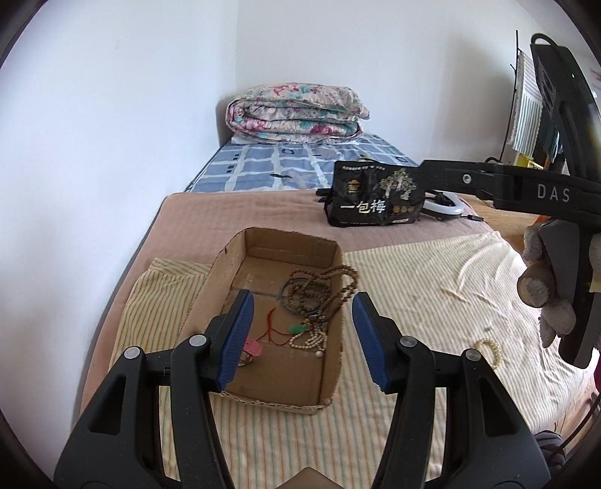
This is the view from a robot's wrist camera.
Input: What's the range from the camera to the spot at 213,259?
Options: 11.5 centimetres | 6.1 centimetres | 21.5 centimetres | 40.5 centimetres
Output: 40.5 centimetres
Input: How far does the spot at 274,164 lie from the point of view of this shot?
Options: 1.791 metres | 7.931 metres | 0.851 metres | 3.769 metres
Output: 0.851 metres
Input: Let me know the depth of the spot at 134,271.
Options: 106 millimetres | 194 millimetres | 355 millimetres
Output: 355 millimetres
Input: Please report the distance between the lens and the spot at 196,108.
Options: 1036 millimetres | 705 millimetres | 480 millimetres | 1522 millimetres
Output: 705 millimetres
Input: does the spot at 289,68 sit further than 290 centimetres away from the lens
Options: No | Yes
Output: No
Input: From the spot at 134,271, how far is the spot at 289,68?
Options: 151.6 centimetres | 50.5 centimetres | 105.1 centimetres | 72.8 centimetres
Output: 151.6 centimetres
